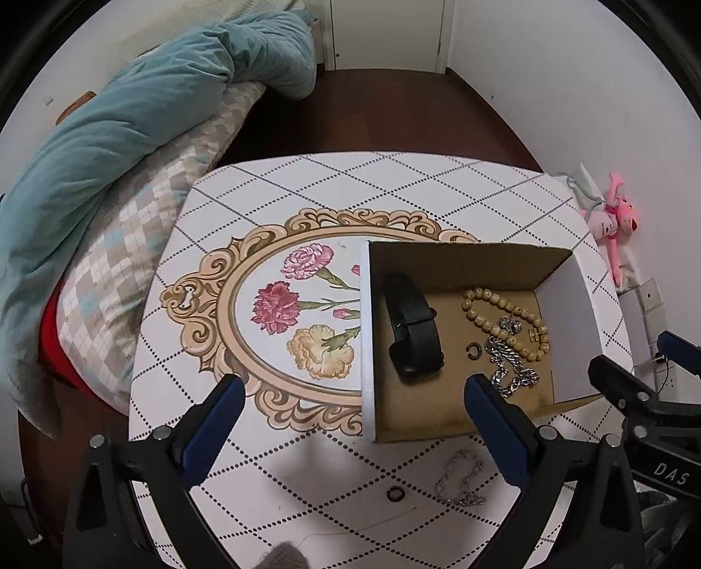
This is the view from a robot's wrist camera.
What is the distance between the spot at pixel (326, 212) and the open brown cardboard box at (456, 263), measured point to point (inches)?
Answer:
5.8 inches
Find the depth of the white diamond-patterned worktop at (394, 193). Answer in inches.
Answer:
11.0 inches
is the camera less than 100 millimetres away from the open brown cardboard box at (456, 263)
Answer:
No
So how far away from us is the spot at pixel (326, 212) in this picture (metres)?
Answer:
0.270 metres
